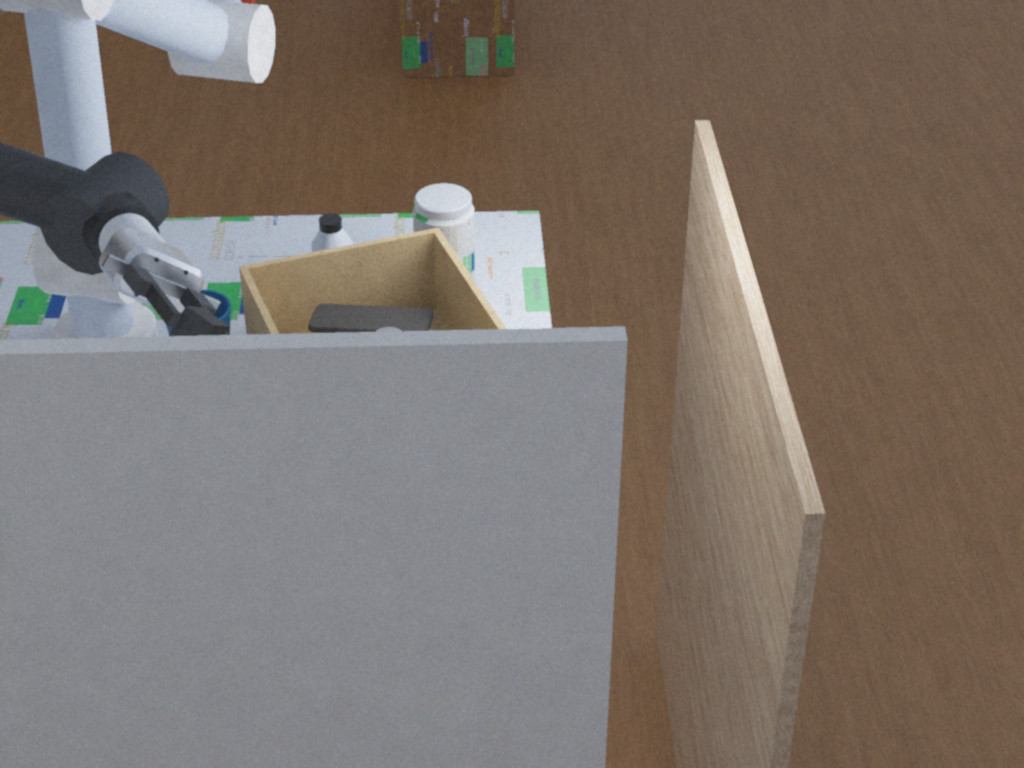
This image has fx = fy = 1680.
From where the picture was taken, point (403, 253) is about 7.0 feet away.
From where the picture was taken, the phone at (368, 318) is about 6.8 feet away.
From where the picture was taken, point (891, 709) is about 9.3 feet away.
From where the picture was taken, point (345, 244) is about 7.1 feet away.
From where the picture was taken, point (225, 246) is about 7.7 feet away.
